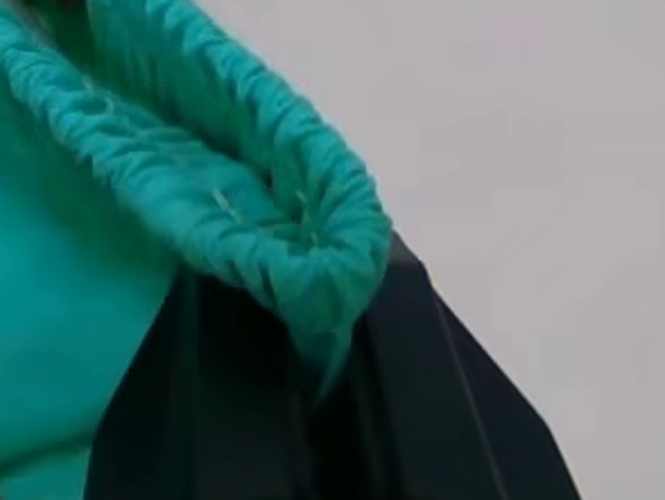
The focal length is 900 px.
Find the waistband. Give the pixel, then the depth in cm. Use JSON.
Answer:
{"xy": [270, 202], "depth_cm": 8.1}

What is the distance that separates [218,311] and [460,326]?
1.9cm

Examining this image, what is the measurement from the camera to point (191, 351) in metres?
0.07

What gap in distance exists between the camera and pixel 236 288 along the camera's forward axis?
0.07 m

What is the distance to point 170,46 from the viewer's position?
9.0cm

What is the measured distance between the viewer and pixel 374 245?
0.07 m

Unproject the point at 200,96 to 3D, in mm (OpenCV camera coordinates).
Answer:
(-13, -15, 87)

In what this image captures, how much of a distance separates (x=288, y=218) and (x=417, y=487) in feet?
0.09

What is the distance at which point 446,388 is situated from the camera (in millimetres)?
70

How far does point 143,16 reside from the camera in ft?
0.30

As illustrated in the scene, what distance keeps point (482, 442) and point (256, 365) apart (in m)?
0.02

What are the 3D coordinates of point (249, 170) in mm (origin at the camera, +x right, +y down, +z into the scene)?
(-8, -7, 83)

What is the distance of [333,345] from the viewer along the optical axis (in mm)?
70

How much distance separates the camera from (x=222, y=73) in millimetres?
84
